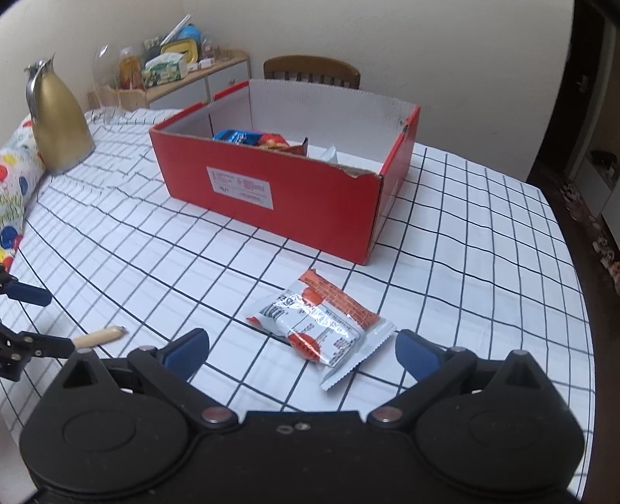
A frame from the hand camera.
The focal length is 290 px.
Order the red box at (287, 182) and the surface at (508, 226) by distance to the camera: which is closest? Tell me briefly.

The closer one is the red box at (287, 182).

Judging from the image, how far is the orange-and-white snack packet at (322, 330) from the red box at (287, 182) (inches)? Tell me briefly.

5.0 inches

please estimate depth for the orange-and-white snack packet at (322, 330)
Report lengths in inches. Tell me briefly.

Estimated at 8.3 inches.

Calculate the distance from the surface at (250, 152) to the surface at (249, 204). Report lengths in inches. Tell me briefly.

Best guess: 2.8 inches.

